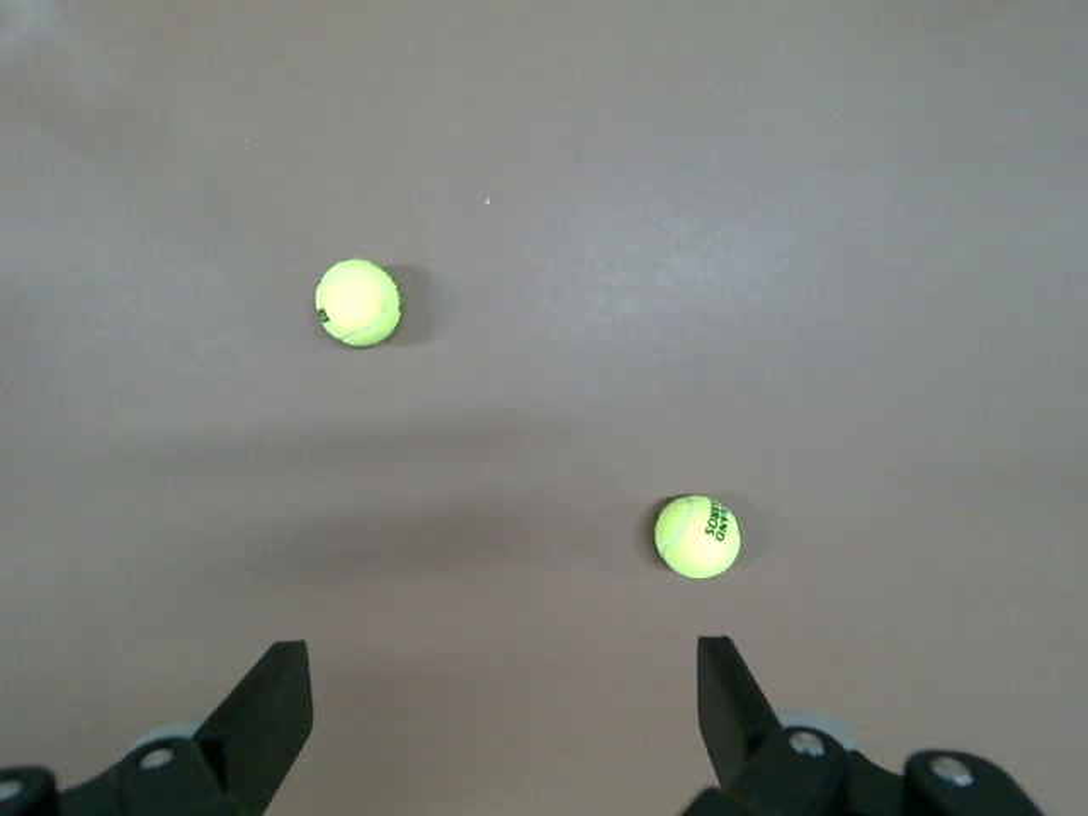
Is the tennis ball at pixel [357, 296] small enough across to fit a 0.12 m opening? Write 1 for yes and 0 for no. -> 1
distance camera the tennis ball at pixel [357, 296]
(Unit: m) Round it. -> 0.51 m
